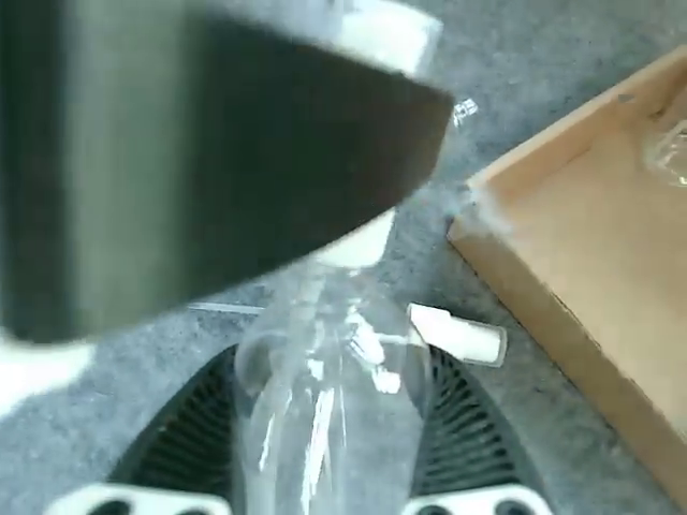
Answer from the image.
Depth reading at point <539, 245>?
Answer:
9.0 inches
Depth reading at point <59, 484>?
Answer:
7.2 inches
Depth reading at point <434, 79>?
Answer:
10.9 inches
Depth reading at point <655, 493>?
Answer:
7.3 inches
